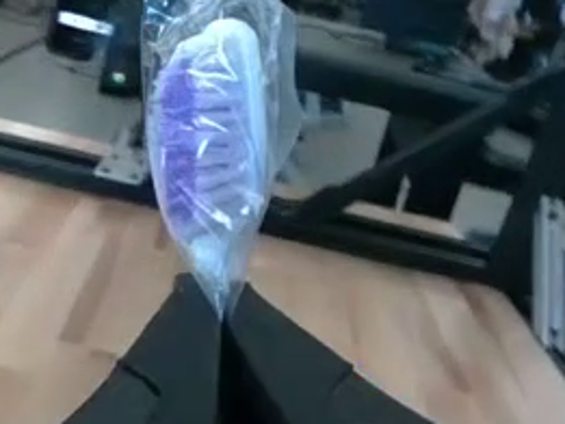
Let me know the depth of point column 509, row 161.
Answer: roughly 780mm
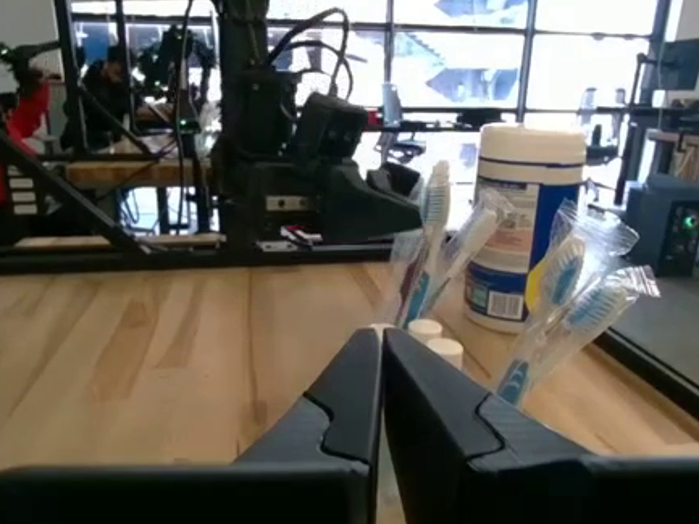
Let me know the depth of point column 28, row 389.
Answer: roughly 443mm
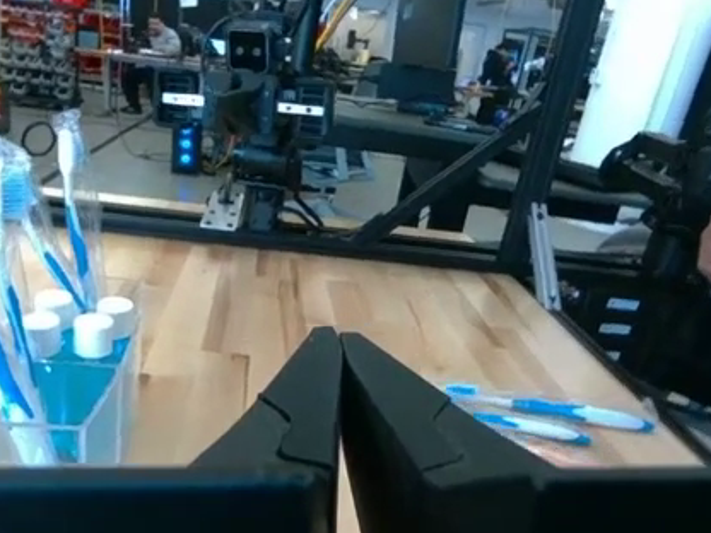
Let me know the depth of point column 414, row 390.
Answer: roughly 80mm
